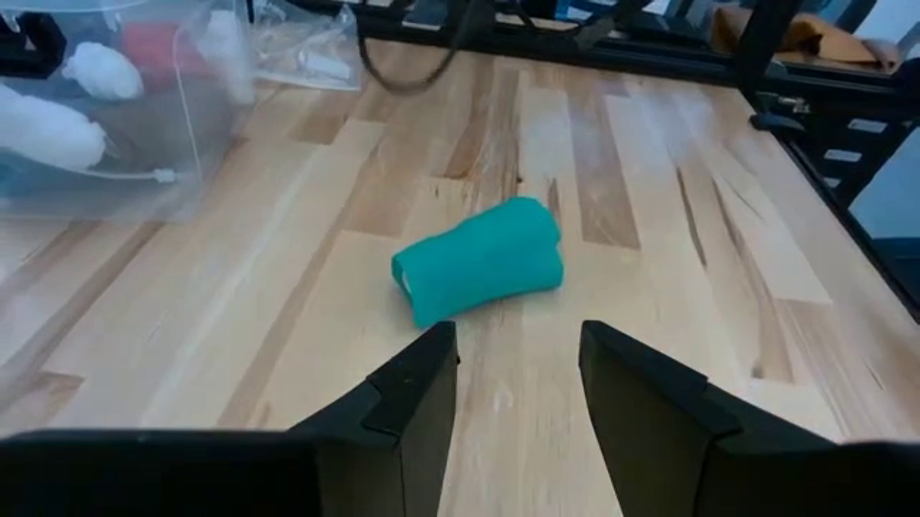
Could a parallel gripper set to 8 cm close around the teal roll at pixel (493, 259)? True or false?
true
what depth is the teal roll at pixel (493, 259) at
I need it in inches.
The distance from the camera to the teal roll at pixel (493, 259) is 11.5 in.
